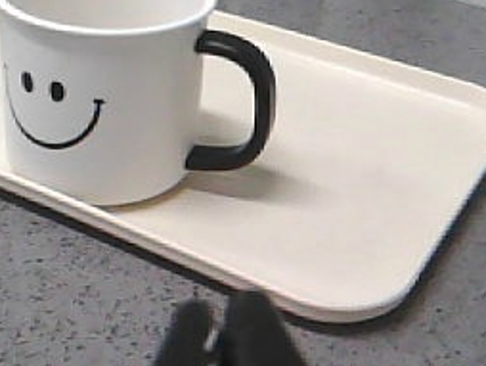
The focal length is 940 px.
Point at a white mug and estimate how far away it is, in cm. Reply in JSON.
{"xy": [106, 37], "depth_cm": 35.8}
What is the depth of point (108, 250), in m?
0.388
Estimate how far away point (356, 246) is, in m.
0.396
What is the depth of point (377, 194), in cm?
43.3
